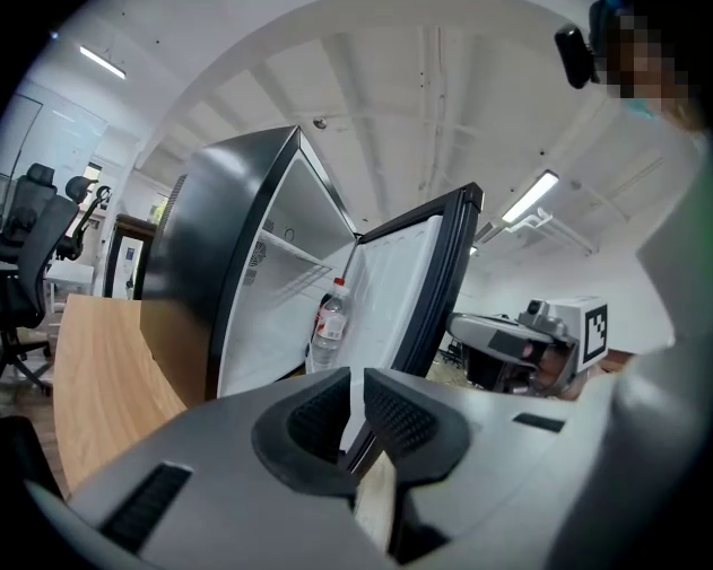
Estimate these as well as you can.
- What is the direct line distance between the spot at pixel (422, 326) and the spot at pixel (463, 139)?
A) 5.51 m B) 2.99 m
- B) 2.99 m
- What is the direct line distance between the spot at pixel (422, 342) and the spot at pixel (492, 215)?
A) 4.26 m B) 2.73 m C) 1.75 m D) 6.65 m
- A) 4.26 m
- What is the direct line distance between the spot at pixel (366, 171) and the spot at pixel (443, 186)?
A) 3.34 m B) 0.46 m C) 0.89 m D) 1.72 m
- D) 1.72 m
